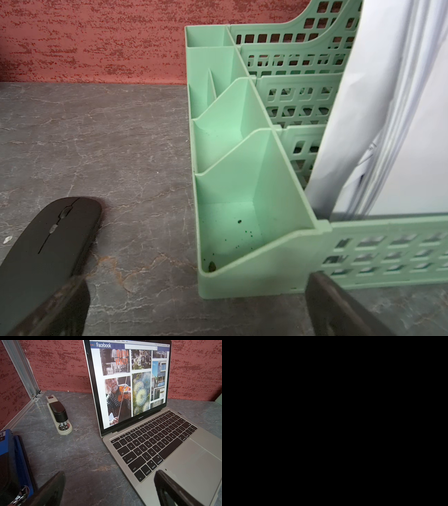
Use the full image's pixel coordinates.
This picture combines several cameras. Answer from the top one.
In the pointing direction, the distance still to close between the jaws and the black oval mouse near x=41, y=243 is 8.3cm.
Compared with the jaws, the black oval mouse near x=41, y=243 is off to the left.
